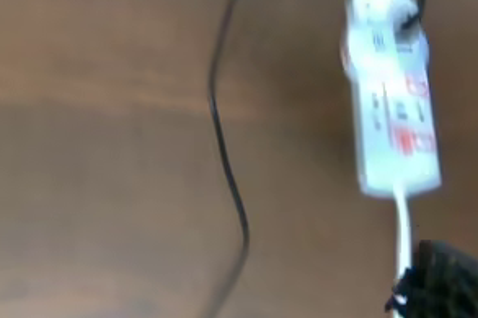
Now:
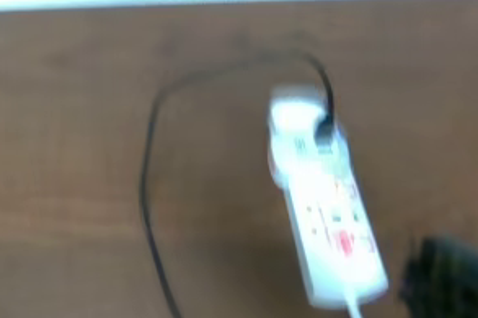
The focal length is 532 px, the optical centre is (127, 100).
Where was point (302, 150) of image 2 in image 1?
[380, 46]
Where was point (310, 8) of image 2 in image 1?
out of view
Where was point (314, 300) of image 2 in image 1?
[365, 189]
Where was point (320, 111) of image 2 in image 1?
[408, 7]
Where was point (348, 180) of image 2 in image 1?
[421, 78]
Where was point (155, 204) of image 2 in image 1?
[223, 83]
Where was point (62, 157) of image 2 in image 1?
[135, 28]
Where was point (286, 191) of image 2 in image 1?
[355, 84]
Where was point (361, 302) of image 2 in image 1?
[409, 196]
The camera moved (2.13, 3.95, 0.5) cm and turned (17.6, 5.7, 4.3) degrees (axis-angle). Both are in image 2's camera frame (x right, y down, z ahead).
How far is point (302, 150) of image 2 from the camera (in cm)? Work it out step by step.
Same point in image 1: (380, 46)
Lens distortion: small
Corrected for the turn = (380, 46) rotated by (-17.6, -5.7, -4.3) degrees = (321, 193)
Parallax in y = 193 - 150 = 43 px
Pixels from centre = 193 - 100 = 93 px
Depth = (focal length · move down - pixels from centre · move ahead) / parallax = (532 · 3.95 - 93 · 0.5) / 43 = (2101.4 - 46.5) / 43 = 2054.9 / 43 = 47.8 cm
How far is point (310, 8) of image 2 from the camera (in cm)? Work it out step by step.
Same point in image 1: out of view, so can't triangulate
Depth by eye ≈ 69.9 cm
